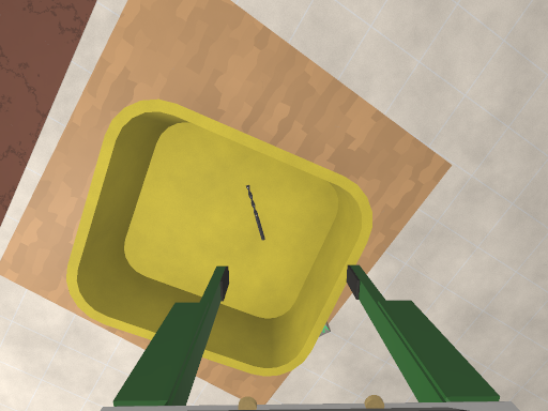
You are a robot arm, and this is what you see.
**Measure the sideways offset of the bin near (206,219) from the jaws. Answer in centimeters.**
Left: 7 cm

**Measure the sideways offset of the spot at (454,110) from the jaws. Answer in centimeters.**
Right: 15 cm

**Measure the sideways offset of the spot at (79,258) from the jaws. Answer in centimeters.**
Left: 15 cm

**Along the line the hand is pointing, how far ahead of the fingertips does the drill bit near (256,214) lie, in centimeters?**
8 cm

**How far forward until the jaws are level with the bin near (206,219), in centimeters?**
8 cm

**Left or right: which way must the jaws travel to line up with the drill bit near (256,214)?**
Left

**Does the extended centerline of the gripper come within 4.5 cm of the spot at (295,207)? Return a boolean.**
True

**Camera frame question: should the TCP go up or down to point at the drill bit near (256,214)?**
Up

